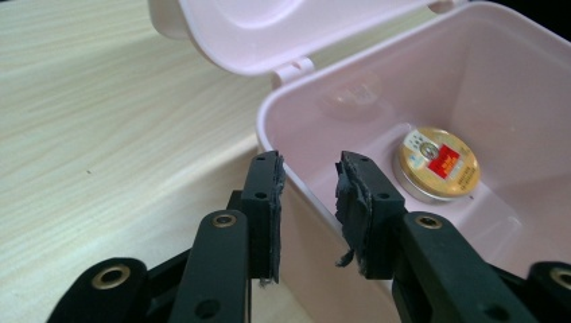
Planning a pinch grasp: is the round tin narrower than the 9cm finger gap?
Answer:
Yes
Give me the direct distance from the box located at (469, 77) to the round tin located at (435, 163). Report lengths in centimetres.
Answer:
About 7.6cm
